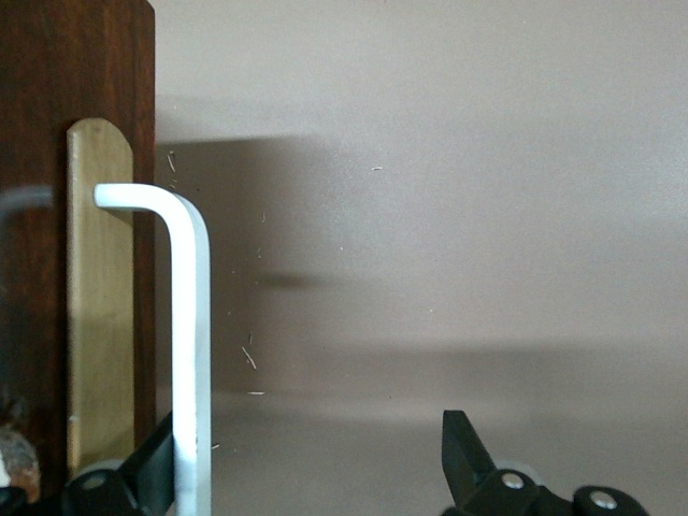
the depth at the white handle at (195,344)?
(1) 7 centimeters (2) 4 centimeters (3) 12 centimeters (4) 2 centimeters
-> 3
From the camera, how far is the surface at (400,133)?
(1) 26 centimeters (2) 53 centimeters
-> 1
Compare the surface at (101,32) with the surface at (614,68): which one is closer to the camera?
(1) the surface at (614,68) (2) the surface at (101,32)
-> 2
